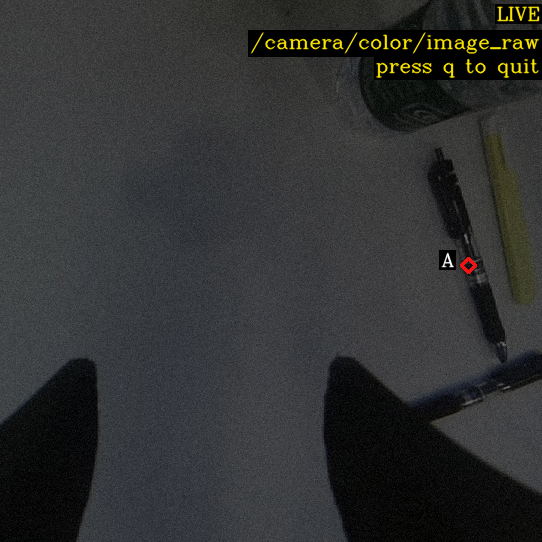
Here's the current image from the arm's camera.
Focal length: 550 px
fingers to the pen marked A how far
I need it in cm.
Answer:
28.9 centimeters.
